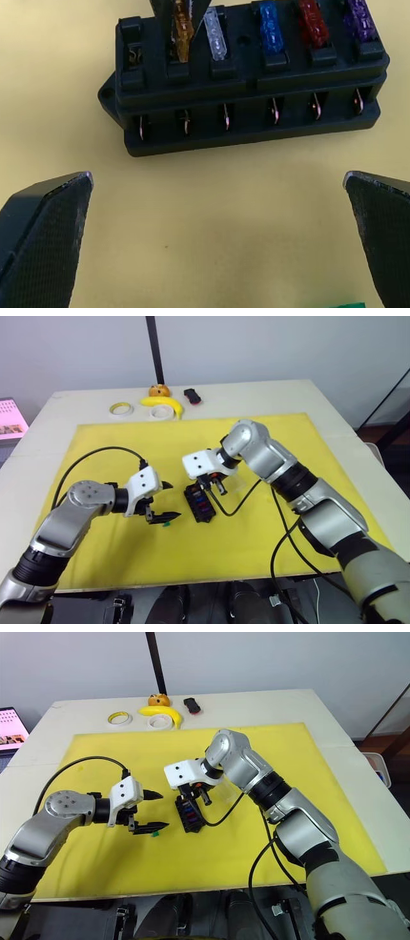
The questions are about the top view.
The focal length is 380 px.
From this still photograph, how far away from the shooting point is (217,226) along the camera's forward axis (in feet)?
0.437

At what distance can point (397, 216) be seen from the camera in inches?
3.16

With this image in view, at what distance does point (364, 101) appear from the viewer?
5.46 inches

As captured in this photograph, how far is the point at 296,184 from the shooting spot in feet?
0.461

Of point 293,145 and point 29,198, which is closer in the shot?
point 29,198

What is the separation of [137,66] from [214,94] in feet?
0.093

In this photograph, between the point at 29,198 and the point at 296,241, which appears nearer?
the point at 29,198

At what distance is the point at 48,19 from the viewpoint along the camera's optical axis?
0.182 metres

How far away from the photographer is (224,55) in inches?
4.93

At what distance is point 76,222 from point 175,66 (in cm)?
6.0

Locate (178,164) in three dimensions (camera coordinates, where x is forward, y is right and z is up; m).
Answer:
(0.147, -0.010, -0.004)

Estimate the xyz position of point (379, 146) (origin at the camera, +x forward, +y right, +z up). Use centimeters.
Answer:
(14.8, 6.7, 0.3)

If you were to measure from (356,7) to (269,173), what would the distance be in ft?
0.214

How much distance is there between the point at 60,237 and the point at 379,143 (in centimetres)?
12.3

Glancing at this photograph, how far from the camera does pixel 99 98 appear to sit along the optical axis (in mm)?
149

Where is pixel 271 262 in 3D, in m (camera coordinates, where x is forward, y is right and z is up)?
(0.125, 0.022, -0.036)

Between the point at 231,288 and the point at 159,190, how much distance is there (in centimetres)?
4.4

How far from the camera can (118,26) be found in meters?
0.135

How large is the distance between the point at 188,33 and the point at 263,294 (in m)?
0.087

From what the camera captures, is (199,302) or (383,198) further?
(199,302)

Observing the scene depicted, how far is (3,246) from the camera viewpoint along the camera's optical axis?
0.060m
